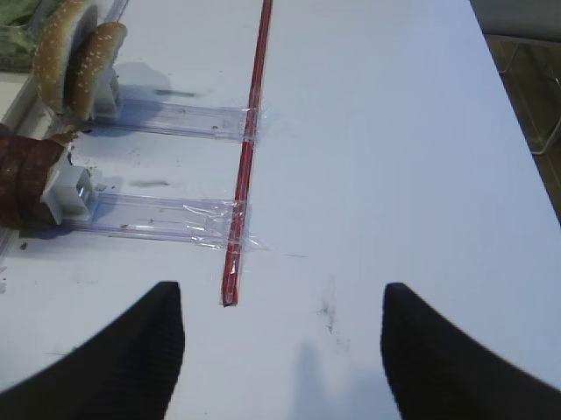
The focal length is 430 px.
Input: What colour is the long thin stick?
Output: The long thin stick is dark red.
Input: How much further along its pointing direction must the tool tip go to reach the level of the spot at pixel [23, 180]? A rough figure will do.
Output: Roughly 16 cm.
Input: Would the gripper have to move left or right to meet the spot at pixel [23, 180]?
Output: Left.
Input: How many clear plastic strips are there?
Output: Two strips
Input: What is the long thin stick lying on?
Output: The stick is lying on the table.
